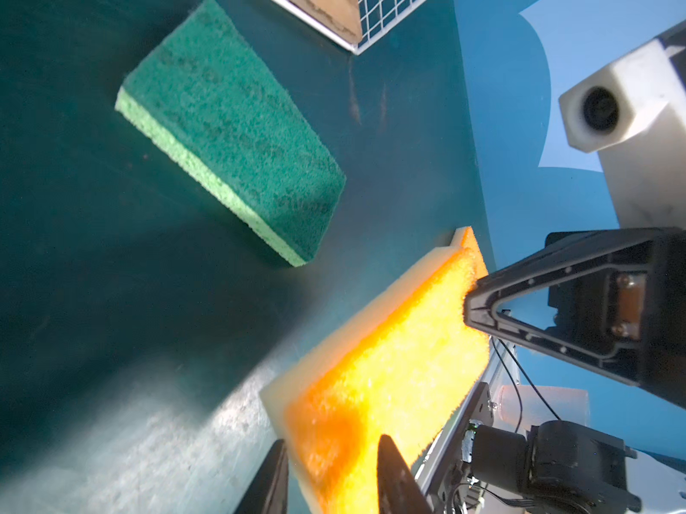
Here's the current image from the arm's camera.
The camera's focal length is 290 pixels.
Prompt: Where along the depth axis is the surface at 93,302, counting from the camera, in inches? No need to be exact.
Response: 4 in

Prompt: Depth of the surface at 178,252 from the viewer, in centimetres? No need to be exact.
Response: 14 cm

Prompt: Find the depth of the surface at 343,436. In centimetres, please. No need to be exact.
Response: 10 cm

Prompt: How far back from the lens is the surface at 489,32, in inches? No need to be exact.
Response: 18 in

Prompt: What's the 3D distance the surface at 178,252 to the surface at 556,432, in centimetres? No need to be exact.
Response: 41 cm

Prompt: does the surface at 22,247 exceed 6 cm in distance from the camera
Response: Yes

